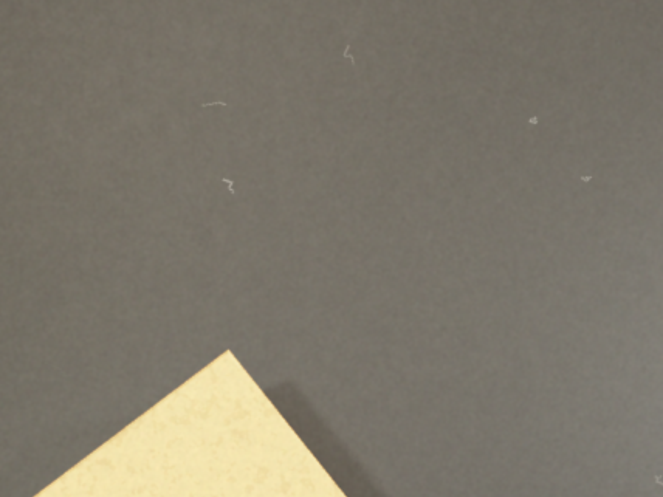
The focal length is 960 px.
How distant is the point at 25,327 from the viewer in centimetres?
27.5

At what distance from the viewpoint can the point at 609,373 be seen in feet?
0.90

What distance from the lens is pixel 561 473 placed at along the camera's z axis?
0.26 m

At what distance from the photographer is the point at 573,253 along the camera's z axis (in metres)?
0.29

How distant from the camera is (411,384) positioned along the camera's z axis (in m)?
0.27

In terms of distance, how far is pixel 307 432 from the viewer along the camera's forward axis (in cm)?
26.5

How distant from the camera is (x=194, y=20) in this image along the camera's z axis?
31.6cm

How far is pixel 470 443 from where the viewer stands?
0.27 m

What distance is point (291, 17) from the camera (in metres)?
0.32
